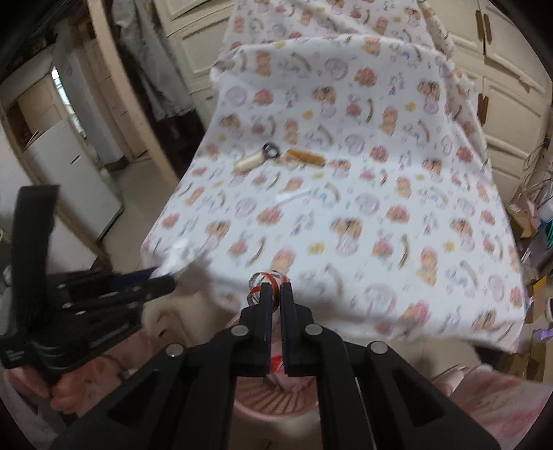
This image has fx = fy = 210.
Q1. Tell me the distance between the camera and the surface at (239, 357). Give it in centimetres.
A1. Roughly 6.6 centimetres.

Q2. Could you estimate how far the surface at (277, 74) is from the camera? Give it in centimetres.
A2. Close to 25.8 centimetres.

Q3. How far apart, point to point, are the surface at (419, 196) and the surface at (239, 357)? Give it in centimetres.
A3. My estimate is 29.4 centimetres.

